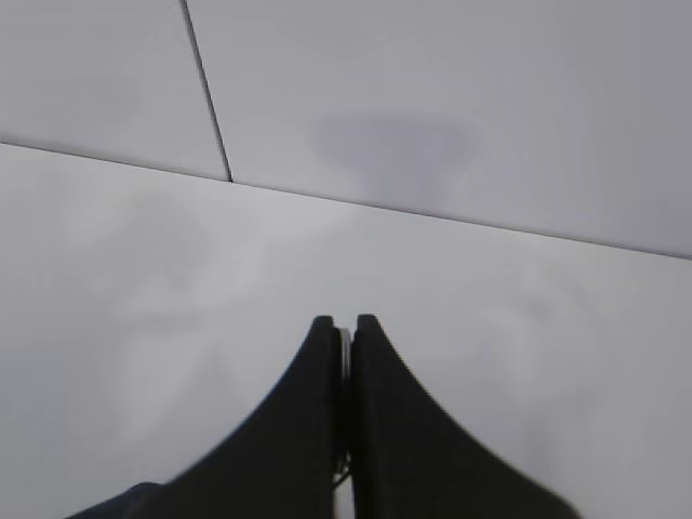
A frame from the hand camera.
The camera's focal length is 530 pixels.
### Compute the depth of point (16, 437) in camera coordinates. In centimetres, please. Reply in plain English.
In this image, the depth of point (16, 437) is roughly 29.3cm.

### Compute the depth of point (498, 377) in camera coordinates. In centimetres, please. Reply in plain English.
In this image, the depth of point (498, 377) is roughly 31.3cm.

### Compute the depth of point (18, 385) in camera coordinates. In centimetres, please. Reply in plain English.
In this image, the depth of point (18, 385) is roughly 31.1cm.

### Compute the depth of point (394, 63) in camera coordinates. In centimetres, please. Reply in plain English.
In this image, the depth of point (394, 63) is roughly 28.5cm.

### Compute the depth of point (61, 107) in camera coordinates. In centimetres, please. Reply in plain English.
In this image, the depth of point (61, 107) is roughly 37.2cm.

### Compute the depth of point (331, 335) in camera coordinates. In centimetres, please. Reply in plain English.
In this image, the depth of point (331, 335) is roughly 10.5cm.

